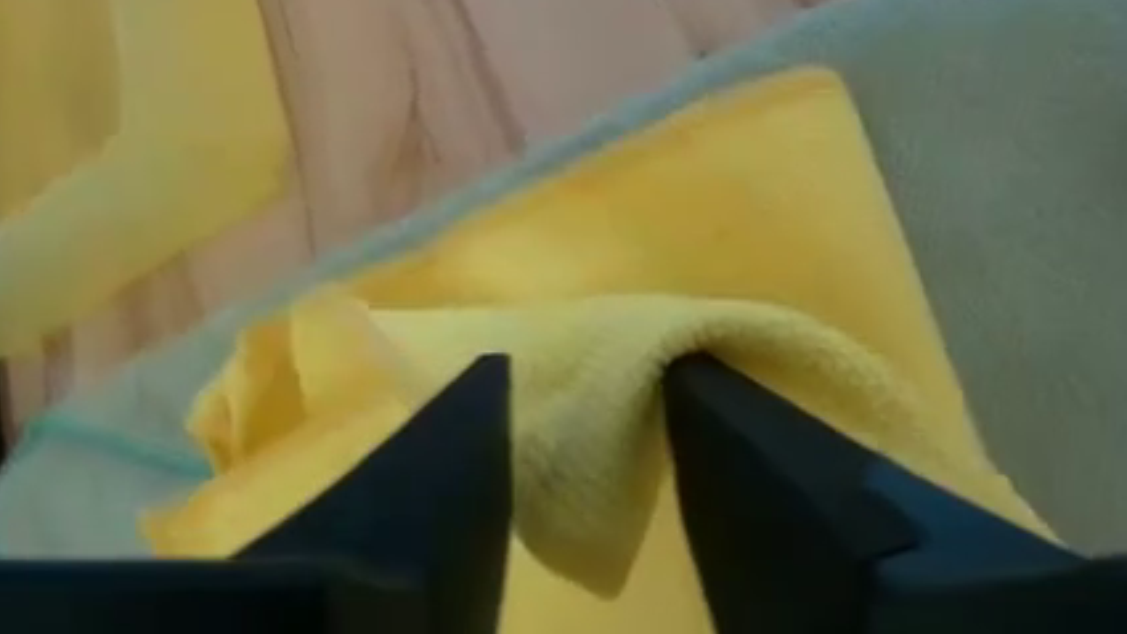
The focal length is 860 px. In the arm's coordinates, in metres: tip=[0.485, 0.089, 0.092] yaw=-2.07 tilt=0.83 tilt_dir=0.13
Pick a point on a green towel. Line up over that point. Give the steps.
Green towel: pixel (1099, 94)
Spot straight below the gripper: (583, 390)
Gap right in the image ~ 0.066 m
Gap up in the image ~ 0.056 m
Image right, in the arm's axes = (cos(yaw), sin(yaw)) = (cos(-2.07), sin(-2.07)) = (-0.479, -0.878)
Image up, in the arm's axes = (-sin(yaw), cos(yaw)) = (0.878, -0.479)
Move = gap right * image right + gap up * image up = 0.066 * (-0.479, -0.878) + 0.056 * (0.878, -0.479) = (0.018, -0.085) m
Target = tip + move = (0.485, 0.089) + (0.018, -0.085) = (0.503, 0.004) m
Distance to move = sqrt(0.018**2 + (-0.085)**2) = 0.087 m
Lined up already (within 0.02 m)? 0.087 >= 0.02, so no
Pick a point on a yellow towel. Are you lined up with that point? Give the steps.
Yellow towel: pixel (711, 242)
Spot straight below the gripper: (583, 390)
Gap right in the image ~ -0.001 m
Gap up in the image ~ 0.034 m
Image right, in the arm's axes = (cos(yaw), sin(yaw)) = (cos(-2.07), sin(-2.07)) = (-0.479, -0.878)
Image up, in the arm's axes = (-sin(yaw), cos(yaw)) = (0.878, -0.479)
Move = gap right * image right + gap up * image up = -0.001 * (-0.479, -0.878) + 0.034 * (0.878, -0.479) = (0.030, -0.015) m
Target = tip + move = (0.485, 0.089) + (0.030, -0.015) = (0.515, 0.074) m
Distance to move = sqrt(0.030**2 + (-0.015)**2) = 0.034 m
Lined up (within 0.02 m)? 0.034 >= 0.02, so no
